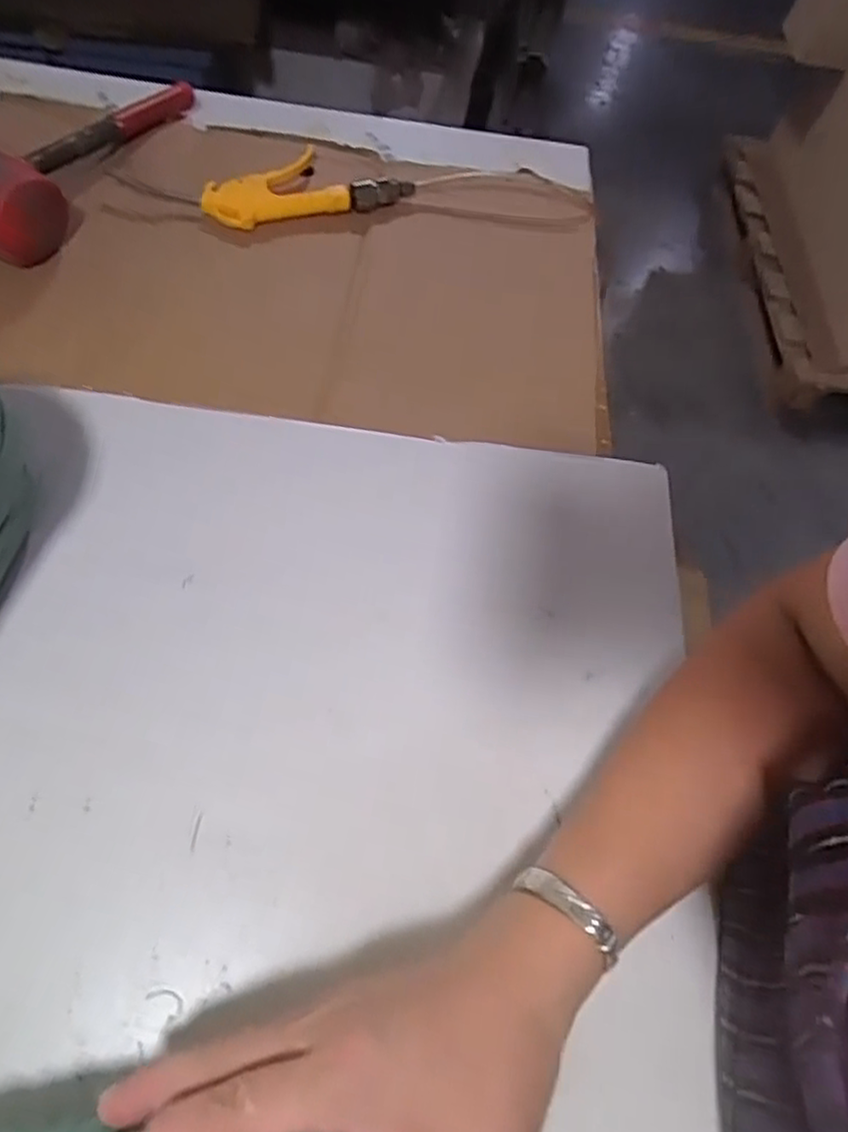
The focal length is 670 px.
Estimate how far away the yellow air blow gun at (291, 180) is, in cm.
63.6
